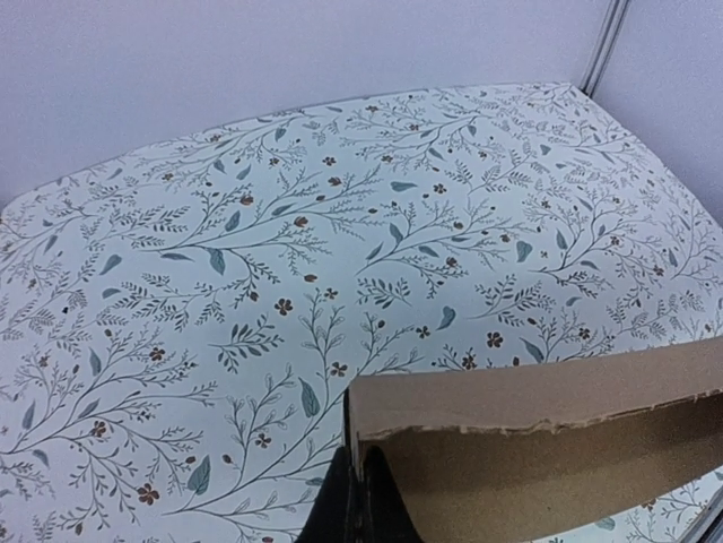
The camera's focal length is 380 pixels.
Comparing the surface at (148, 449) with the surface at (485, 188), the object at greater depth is the surface at (485, 188).
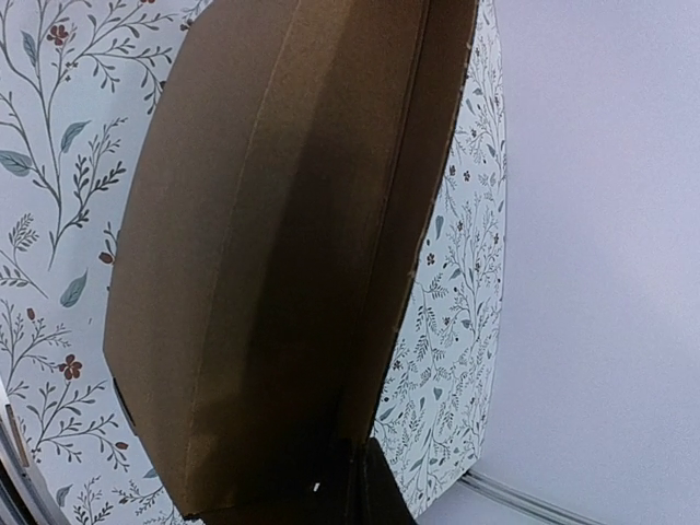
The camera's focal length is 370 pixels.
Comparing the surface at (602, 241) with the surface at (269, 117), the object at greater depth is the surface at (602, 241).
